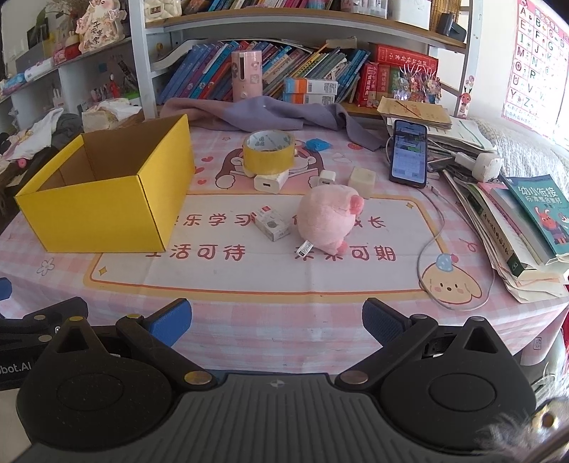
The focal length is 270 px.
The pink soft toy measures 0.07 m across.
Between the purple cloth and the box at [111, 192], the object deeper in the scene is the purple cloth.
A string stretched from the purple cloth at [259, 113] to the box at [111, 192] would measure 0.44 m.
